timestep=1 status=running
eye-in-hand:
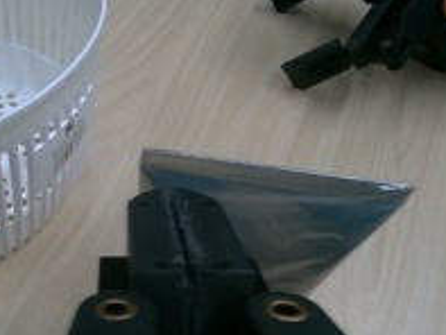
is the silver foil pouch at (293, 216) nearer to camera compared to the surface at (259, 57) Yes.
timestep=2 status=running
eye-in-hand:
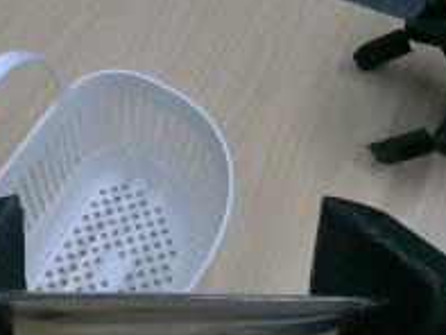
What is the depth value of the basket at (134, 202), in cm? About 34.9 centimeters.
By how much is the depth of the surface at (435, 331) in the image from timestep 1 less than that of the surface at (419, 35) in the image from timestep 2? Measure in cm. 15.9 centimeters.
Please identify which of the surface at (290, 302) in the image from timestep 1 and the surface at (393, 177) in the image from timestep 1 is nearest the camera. The surface at (290, 302) in the image from timestep 1.
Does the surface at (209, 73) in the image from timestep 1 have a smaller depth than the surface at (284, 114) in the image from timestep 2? Yes.
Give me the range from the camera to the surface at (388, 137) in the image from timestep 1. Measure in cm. About 36.1 centimeters.
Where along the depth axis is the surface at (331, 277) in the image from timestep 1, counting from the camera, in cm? About 27.5 centimeters.
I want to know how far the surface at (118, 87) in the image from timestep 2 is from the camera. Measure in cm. About 29.0 centimeters.
